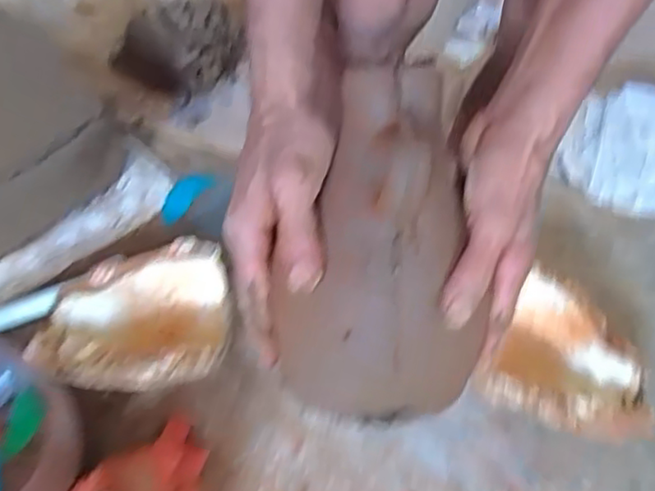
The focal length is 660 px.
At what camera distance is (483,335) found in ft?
1.386

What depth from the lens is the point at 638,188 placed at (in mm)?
994

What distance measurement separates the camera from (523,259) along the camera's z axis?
0.423 m

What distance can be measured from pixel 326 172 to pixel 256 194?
44 mm

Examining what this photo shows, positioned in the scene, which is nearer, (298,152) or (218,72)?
(298,152)

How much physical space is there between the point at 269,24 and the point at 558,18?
169 mm

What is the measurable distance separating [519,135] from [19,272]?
793 mm

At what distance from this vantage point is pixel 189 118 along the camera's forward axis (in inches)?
45.05

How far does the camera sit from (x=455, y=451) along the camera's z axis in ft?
2.559

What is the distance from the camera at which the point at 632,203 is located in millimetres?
995

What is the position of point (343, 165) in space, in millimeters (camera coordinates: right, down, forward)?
(11, -48, 394)

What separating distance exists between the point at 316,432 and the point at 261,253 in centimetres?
44.5

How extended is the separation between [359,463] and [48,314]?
45.4 cm

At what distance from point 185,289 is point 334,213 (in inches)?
20.62

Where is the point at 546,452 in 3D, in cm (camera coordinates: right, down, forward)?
(26.4, 25.0, 77.0)

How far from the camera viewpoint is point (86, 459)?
742mm

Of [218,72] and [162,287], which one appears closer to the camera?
[162,287]

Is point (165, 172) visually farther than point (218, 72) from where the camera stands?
No

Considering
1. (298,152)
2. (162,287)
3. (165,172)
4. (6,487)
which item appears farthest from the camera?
(165,172)

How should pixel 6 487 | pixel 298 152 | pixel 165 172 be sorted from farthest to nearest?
pixel 165 172
pixel 6 487
pixel 298 152

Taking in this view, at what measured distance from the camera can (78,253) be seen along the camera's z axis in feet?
3.169

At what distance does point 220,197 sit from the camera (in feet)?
3.470

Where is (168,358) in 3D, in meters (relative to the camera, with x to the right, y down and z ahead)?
(-0.178, 0.128, 0.751)
